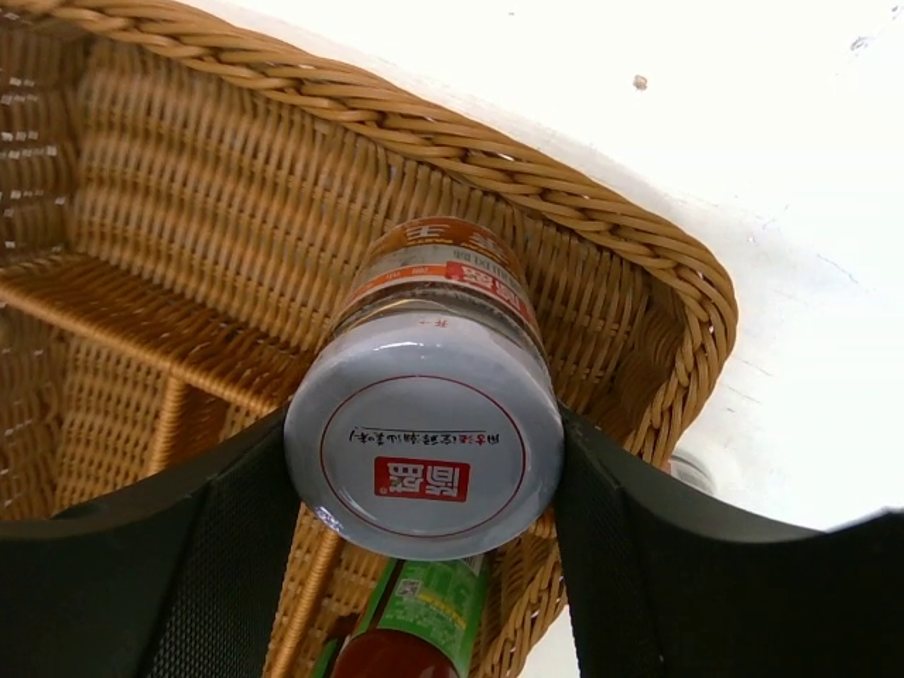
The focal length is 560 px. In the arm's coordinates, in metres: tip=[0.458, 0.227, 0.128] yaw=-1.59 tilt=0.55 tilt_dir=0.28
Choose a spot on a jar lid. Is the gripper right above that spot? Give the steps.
Jar lid: pixel (425, 424)
Spot straight below the gripper: (429, 408)
Error right in the picture ≈ 0.007 m
Error up in the picture ≈ 0.013 m (measured in the arm's xy plane; from this camera angle, the point appears below the landing spot)
Picture right, in the arm's axes = (cos(yaw), sin(yaw)) = (cos(-1.59), sin(-1.59)) = (-0.019, -1.000)
Picture up, in the arm's axes = (-sin(yaw), cos(yaw)) = (1.000, -0.019)
Move = error right × picture right + error up × picture up = 0.007 × (-0.019, -1.000) + 0.013 × (1.000, -0.019) = (0.013, -0.007) m
New position = tip + move = (0.458, 0.227) + (0.013, -0.007) = (0.471, 0.220) m
Length of the move = √(0.013² + (-0.007)²) = 0.015 m
Lined up (within 0.02 m)? 0.015 < 0.02, so yes
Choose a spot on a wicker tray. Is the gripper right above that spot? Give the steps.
Wicker tray: pixel (202, 175)
Spot straight below the gripper: (429, 408)
Error right in the picture ≈ -0.126 m
Error up in the picture ≈ 0.052 m
Picture right, in the arm's axes = (cos(yaw), sin(yaw)) = (cos(-1.59), sin(-1.59)) = (-0.019, -1.000)
Picture up, in the arm's axes = (-sin(yaw), cos(yaw)) = (1.000, -0.019)
Move = error right × picture right + error up × picture up = -0.126 × (-0.019, -1.000) + 0.052 × (1.000, -0.019) = (0.054, 0.125) m
New position = tip + move = (0.458, 0.227) + (0.054, 0.125) = (0.512, 0.352) m
Length of the move = √(0.054² + 0.125²) = 0.136 m
Lined up (within 0.02 m)? 0.136 ≥ 0.02, so no
